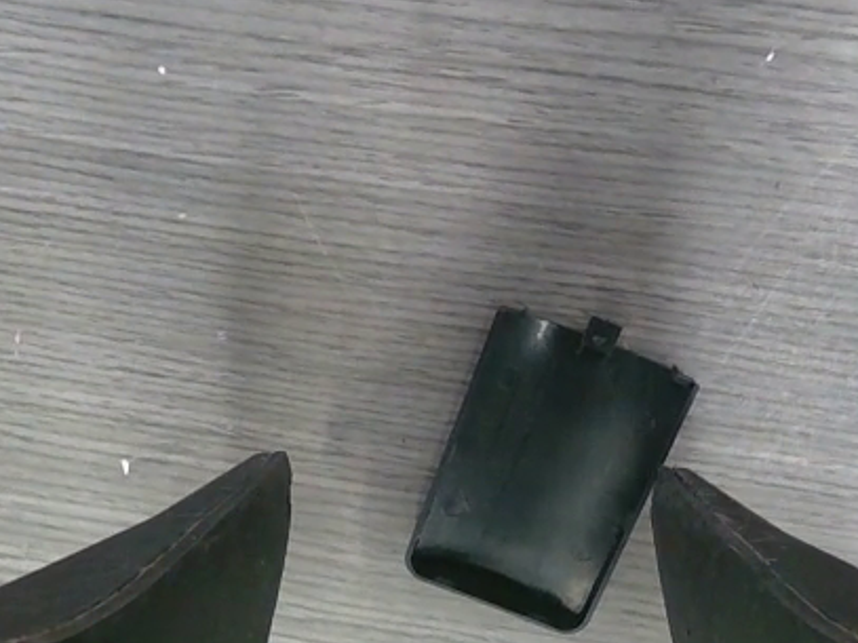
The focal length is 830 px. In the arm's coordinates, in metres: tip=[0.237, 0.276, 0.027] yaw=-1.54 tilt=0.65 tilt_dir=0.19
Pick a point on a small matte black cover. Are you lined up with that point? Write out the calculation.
Small matte black cover: at (549, 471)
Where the gripper would land if it went straight down: (475, 464)
Error right in the picture ≈ 0.014 m
Error up in the picture ≈ 0.000 m
Picture right, in the arm's axes = (cos(yaw), sin(yaw)) = (cos(-1.54), sin(-1.54)) = (0.031, -1.000)
Picture up, in the arm's axes = (-sin(yaw), cos(yaw)) = (1.000, 0.031)
Move = error right · picture right + error up · picture up = 0.014 · (0.031, -1.000) + 0.000 · (1.000, 0.031) = (0.000, -0.014) m
Target = tip + move = (0.237, 0.276) + (0.000, -0.014) = (0.237, 0.262) m
Distance to move = √(0.000² + (-0.014)²) = 0.014 m
Lined up (within 0.02 m)? 0.014 < 0.02, so yes
